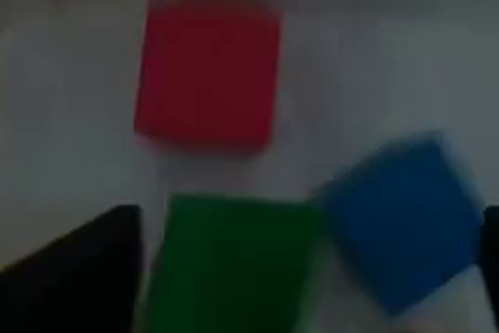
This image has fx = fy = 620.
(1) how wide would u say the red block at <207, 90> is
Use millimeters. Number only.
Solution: 30
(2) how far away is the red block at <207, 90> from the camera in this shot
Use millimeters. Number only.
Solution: 138
